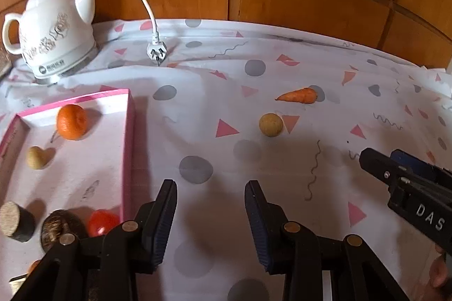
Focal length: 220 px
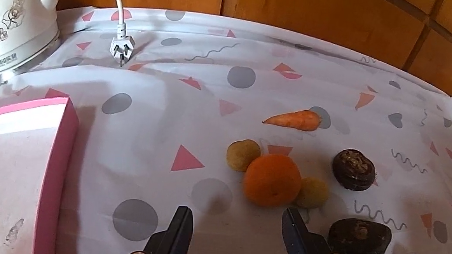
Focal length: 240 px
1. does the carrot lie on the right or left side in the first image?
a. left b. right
b.
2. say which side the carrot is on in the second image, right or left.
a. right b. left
a.
